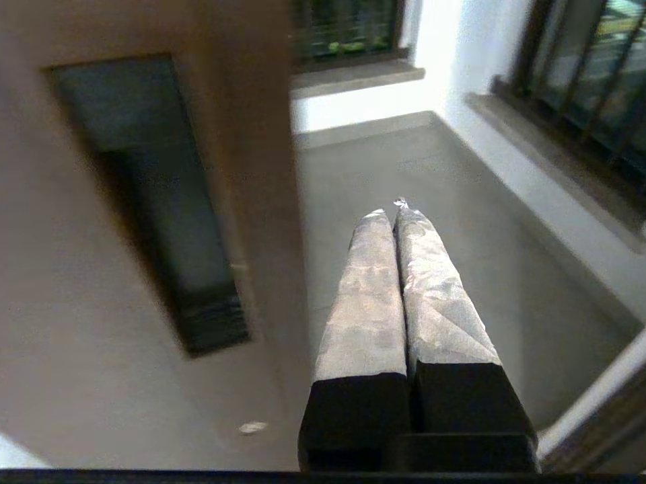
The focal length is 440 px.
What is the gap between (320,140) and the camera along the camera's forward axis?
74.16 inches

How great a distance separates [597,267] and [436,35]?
1.111 m

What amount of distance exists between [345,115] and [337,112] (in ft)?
0.154

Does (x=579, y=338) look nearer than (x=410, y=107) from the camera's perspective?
Yes

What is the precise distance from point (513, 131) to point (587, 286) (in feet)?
1.912

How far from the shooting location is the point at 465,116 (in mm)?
1772

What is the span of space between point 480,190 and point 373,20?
81.4cm

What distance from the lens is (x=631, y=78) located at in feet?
3.843

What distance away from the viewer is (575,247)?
1.373 metres

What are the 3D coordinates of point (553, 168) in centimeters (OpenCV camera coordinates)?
(74.6, -23.8, 135.9)

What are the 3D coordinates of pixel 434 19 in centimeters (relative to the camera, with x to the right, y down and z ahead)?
(45.0, -89.6, 173.3)

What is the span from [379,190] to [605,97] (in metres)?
0.806

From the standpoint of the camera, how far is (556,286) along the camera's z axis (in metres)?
1.369

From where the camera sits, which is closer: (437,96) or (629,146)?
(629,146)

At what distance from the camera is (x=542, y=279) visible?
139.1 cm

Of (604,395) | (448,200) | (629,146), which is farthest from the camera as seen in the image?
(448,200)

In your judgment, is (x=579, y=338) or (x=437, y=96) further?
(x=437, y=96)

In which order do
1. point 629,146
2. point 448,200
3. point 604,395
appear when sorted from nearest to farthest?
point 604,395, point 629,146, point 448,200

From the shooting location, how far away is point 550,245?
1464 mm

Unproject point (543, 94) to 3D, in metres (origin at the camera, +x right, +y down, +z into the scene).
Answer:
(0.773, -0.518, 1.477)

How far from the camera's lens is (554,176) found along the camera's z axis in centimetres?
136.6

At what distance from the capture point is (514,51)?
150.9cm

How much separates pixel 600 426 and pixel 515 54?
128.9 centimetres
